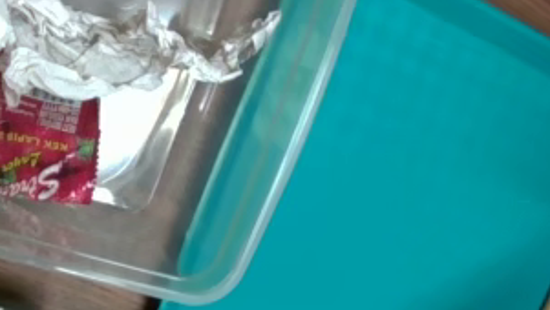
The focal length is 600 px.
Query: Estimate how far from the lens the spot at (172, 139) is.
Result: 12.5 in
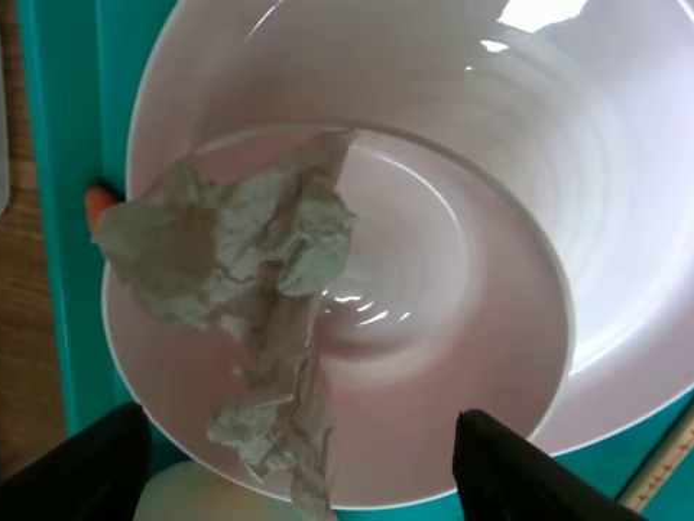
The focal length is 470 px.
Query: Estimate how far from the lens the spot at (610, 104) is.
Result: 5.2 in
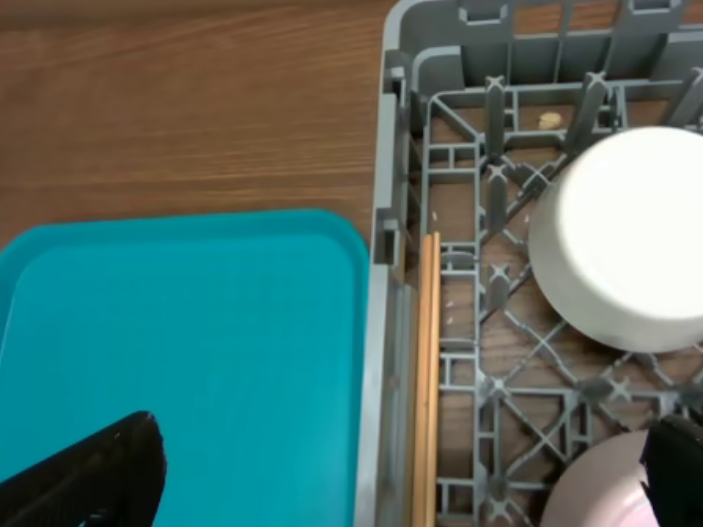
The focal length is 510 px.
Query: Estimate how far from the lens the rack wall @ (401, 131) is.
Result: 10.8 in
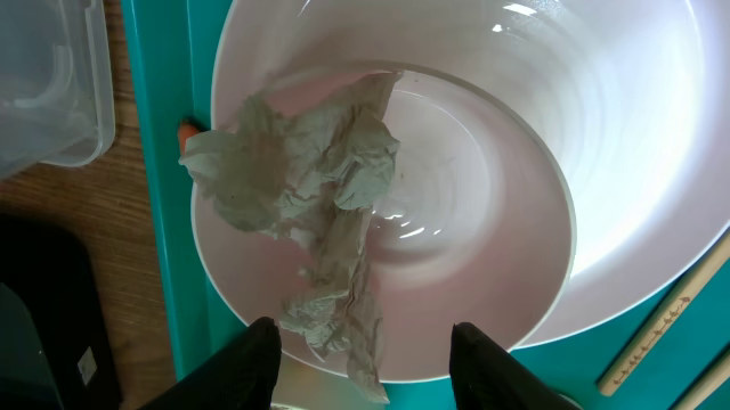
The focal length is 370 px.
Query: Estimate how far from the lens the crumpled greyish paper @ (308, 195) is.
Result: 4.2 in
